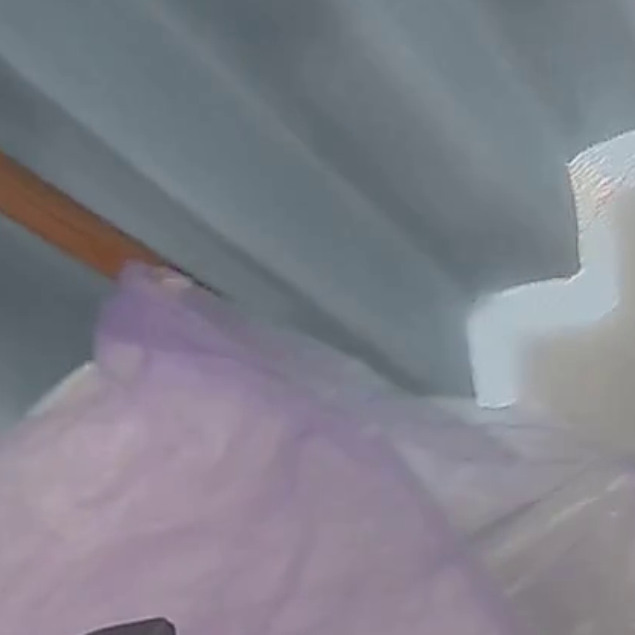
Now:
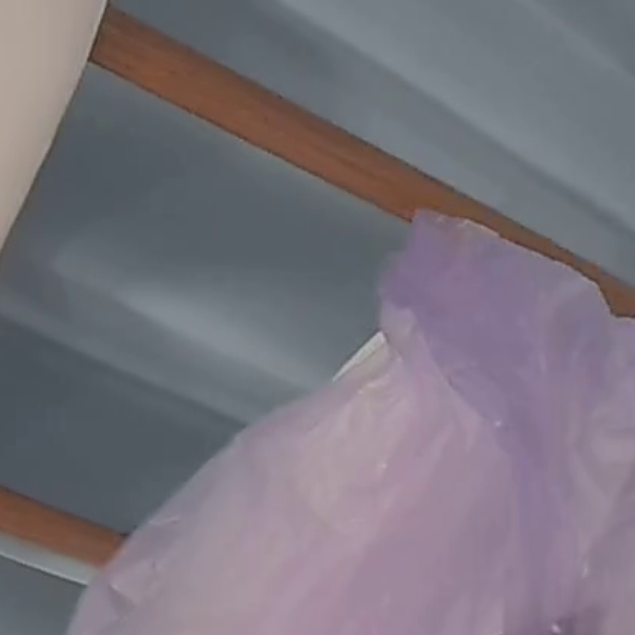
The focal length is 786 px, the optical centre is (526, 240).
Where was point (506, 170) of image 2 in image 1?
[194, 233]
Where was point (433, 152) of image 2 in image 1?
[127, 211]
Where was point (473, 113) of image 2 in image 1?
[167, 177]
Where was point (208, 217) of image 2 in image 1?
out of view
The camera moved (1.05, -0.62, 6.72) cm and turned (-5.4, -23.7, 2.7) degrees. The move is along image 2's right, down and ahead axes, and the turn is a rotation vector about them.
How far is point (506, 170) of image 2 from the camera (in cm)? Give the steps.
Match in image 1: (194, 233)
Lens distortion: too large to triangulate
Depth by eye ≈ 56.8 cm
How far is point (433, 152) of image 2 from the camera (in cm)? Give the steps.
Match in image 1: (127, 211)
Lens distortion: too large to triangulate
Depth by eye ≈ 54.6 cm
